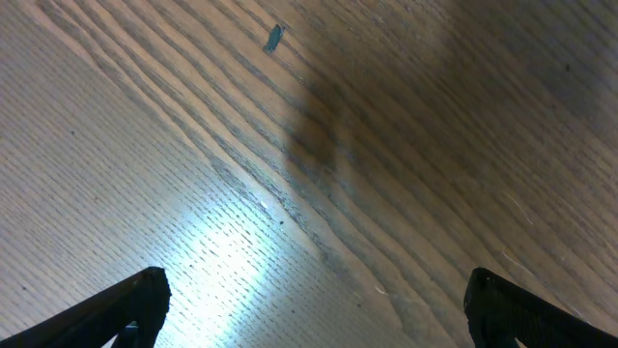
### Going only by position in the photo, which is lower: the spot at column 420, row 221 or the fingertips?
the fingertips

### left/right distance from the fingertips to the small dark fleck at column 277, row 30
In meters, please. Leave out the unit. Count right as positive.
-0.017

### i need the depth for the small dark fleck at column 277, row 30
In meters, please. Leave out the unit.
0.163

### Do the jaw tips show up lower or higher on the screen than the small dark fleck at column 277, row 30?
lower

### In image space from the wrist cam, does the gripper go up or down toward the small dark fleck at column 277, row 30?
up

